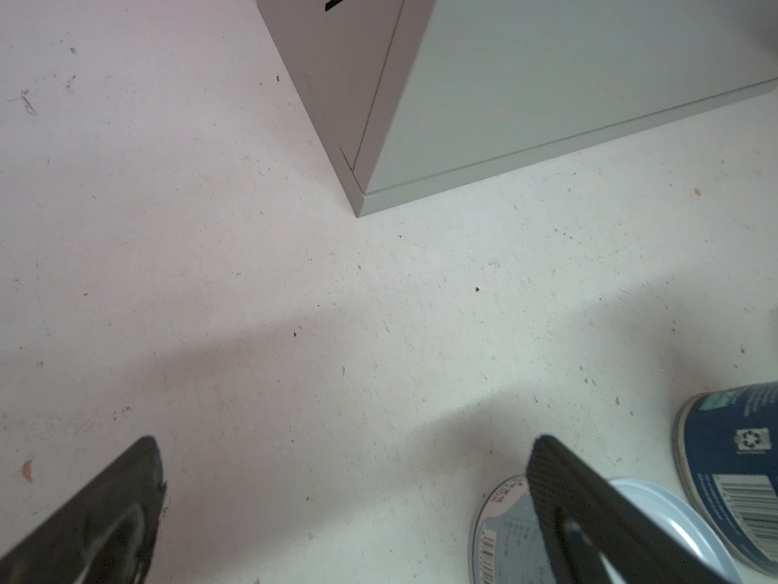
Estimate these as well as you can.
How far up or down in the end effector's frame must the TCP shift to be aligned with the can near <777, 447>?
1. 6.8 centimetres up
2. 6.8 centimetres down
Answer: 2. 6.8 centimetres down
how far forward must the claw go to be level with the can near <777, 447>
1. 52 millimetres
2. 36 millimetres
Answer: 1. 52 millimetres
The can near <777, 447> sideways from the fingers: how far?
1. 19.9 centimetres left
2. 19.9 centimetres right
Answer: 2. 19.9 centimetres right
